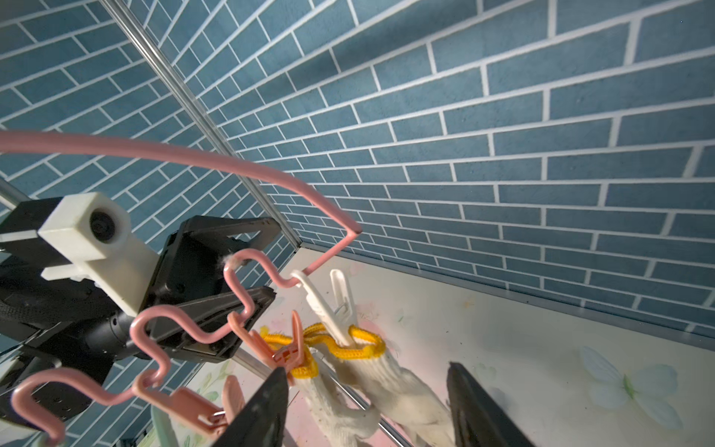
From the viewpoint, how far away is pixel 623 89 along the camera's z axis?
25.1cm

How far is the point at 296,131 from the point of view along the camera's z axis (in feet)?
1.852

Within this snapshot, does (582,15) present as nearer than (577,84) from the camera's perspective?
Yes

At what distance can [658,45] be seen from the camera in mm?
222

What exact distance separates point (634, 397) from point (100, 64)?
1181 mm

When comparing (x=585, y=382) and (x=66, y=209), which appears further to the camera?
(x=585, y=382)

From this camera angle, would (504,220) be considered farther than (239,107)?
No

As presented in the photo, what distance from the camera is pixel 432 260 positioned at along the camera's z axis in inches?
24.94

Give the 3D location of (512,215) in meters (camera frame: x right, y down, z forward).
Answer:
(0.253, -0.025, 0.419)

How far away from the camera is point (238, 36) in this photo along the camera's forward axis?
1.533ft

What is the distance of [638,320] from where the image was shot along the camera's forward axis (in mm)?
422

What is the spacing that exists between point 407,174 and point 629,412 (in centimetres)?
45.8

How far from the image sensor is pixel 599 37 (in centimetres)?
23.7

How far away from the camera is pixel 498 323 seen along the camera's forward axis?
0.496 m

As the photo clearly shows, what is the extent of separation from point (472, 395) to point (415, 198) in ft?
1.491

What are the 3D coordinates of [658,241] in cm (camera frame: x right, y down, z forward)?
(38.4, 1.1, 32.3)

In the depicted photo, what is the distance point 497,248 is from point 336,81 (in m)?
0.408
